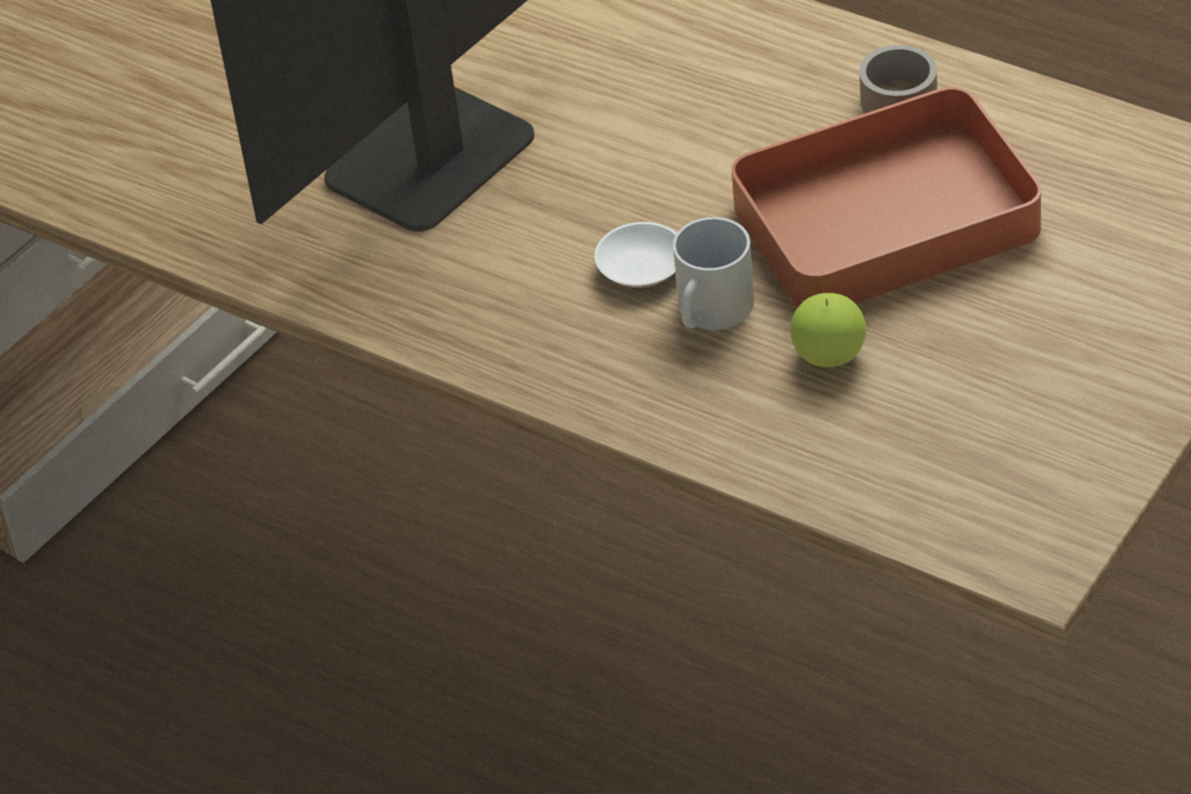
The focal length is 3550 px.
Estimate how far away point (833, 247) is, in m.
4.060
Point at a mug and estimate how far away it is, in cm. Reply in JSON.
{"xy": [713, 273], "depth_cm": 392.6}
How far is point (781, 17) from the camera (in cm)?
435.9
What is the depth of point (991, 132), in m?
4.110
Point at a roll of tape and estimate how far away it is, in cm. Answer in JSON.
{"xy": [895, 69], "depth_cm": 424.7}
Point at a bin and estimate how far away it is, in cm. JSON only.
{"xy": [887, 198], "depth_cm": 411.1}
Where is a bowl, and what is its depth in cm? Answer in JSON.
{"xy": [636, 254], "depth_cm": 407.9}
